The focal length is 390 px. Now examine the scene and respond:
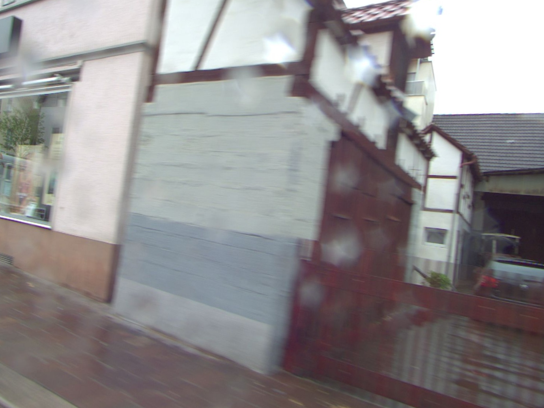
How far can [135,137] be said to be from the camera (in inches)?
208

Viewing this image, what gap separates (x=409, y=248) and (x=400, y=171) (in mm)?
2201

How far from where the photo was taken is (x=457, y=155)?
48.3 feet

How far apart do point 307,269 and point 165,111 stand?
2477 mm

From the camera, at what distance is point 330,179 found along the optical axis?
15.2 ft

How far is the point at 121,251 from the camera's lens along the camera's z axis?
5176 mm

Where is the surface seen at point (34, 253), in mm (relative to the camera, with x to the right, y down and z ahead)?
(-3742, 751, 5819)

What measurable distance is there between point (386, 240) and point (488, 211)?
1665cm

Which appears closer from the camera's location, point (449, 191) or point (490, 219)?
point (449, 191)

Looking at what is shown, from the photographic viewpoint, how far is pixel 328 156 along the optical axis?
4545 millimetres

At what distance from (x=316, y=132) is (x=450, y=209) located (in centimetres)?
1203

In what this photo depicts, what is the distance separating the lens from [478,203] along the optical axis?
2153cm

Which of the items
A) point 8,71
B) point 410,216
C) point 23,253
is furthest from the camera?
point 410,216

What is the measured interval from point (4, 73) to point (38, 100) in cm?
128

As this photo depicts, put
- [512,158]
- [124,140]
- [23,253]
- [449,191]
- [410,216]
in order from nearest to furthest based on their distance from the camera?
[124,140], [23,253], [410,216], [449,191], [512,158]

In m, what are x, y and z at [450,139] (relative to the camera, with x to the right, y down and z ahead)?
(6.41, -2.23, 14.84)

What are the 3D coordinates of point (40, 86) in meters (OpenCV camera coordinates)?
(-4.04, -1.98, 6.47)

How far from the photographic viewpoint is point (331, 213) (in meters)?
4.89

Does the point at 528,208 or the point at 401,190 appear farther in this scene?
the point at 528,208

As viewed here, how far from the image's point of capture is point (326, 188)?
15.0 ft

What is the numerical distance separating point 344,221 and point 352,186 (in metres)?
0.48

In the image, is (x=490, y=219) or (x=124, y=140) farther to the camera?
(x=490, y=219)

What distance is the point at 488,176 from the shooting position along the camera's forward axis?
1848 cm
